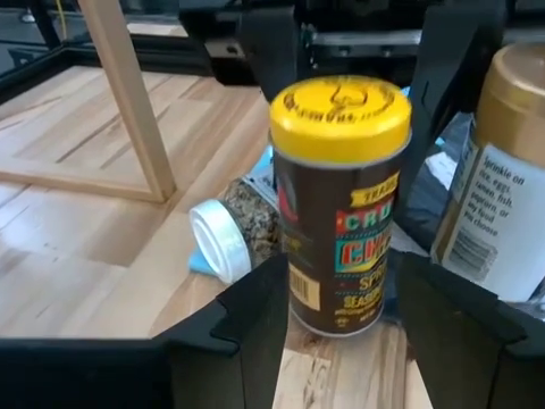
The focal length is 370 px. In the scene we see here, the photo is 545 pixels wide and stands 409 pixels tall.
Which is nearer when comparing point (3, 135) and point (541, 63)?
point (541, 63)

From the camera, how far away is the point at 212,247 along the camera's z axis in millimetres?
183

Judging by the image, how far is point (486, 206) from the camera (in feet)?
0.452

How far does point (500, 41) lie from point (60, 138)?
362mm

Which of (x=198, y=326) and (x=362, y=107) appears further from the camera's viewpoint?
(x=362, y=107)

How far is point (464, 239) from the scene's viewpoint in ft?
0.504

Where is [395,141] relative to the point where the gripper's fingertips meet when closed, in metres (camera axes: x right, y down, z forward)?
(0.021, -0.041, 0.008)

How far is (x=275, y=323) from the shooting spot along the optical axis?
3.35 inches

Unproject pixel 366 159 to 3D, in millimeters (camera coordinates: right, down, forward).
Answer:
(30, -14, 115)

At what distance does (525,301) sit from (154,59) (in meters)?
0.456

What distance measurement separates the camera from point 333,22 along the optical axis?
0.561ft

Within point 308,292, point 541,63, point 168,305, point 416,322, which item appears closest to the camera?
point 416,322

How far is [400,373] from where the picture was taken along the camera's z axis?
0.548 feet

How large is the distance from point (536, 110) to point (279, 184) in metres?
0.087

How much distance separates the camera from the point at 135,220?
0.862ft

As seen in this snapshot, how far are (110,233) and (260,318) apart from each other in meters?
0.213

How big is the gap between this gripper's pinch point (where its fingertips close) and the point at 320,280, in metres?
0.042

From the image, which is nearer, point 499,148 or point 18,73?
point 499,148

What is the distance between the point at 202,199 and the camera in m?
0.275

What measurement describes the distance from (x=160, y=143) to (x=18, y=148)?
177 millimetres

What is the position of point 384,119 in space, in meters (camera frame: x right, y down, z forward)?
(0.035, -0.026, 0.113)

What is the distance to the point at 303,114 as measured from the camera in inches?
4.72

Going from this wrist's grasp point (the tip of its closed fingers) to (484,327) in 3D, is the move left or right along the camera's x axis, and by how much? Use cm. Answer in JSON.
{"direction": "right", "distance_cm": 1.7}

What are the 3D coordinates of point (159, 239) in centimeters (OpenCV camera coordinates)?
(-7.4, 2.3, 24.8)

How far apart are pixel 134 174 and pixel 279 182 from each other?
0.676 ft

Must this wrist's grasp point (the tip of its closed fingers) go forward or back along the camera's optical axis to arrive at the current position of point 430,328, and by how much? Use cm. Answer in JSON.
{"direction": "back", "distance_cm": 3.1}

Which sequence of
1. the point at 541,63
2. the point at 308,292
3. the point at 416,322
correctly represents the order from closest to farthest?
1. the point at 416,322
2. the point at 541,63
3. the point at 308,292
